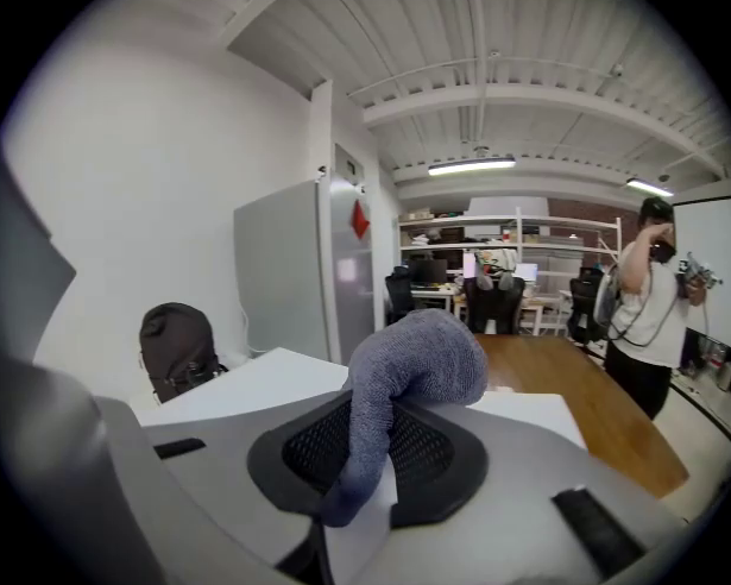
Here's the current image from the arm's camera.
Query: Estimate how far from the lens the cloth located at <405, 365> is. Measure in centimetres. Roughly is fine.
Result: It's about 9 centimetres away.
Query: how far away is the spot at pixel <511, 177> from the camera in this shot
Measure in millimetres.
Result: Roughly 2326 millimetres.
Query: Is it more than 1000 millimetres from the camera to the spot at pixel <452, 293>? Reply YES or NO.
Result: YES
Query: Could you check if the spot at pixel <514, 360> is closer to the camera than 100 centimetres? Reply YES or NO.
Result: YES
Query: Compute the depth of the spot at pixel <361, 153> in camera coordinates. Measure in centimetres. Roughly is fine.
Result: Its depth is about 155 centimetres.
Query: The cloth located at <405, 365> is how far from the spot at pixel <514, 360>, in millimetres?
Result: Looks like 904 millimetres.
